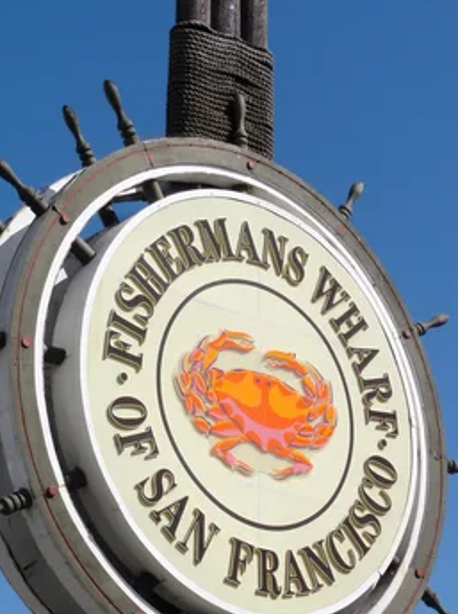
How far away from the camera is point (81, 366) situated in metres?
9.85

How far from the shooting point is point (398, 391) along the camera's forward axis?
11.7m

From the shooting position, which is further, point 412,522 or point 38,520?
point 412,522

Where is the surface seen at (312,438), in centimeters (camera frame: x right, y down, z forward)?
(53, 83, 1106)

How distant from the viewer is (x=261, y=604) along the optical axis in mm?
10277

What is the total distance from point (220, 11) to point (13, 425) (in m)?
4.14

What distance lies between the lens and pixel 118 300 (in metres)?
10.2

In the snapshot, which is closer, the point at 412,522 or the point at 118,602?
the point at 118,602

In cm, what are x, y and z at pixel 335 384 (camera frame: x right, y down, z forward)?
(69, 50, 1138)

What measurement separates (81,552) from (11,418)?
825 millimetres

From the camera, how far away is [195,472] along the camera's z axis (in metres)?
10.3

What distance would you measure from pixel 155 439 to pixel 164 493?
321mm

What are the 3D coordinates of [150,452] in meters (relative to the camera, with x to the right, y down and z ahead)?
(-0.45, 0.84, 10.08)

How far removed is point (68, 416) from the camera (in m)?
9.82

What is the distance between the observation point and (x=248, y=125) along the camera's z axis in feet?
39.9

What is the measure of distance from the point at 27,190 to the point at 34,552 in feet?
6.99

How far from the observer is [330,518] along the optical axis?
1093 centimetres

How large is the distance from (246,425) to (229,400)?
0.21 metres

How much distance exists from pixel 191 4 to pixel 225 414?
3186 mm

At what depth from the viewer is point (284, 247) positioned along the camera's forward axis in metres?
11.4
